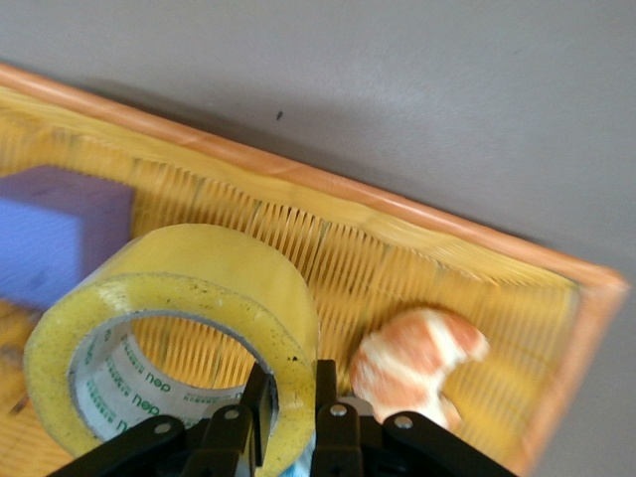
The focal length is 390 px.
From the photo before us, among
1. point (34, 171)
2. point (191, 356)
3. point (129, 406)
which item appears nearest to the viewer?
point (129, 406)

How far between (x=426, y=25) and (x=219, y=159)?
0.15 meters

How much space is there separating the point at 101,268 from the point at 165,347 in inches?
6.83

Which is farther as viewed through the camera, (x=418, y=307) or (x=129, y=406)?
(x=418, y=307)

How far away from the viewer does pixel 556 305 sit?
217 millimetres

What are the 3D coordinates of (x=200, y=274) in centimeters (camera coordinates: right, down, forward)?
(-4.0, 1.1, 12.7)

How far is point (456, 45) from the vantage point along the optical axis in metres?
0.22

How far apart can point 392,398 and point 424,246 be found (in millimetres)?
98

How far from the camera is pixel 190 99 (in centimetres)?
23.8

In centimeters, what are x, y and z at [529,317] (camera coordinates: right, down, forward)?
(12.6, 4.7, 23.1)

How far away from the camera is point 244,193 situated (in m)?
0.25

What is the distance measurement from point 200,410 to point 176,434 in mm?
82

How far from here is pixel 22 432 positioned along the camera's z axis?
280 mm

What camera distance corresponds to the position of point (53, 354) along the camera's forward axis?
5.21 inches

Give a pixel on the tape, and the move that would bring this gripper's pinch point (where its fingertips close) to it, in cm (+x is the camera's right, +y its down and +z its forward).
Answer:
(189, 289), offset (-3.2, -4.4, -3.8)

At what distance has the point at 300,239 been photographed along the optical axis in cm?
25.5

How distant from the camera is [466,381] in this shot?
26.4cm

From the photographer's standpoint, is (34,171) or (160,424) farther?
(34,171)

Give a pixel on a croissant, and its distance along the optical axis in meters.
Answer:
(417, 364), 0.235 meters
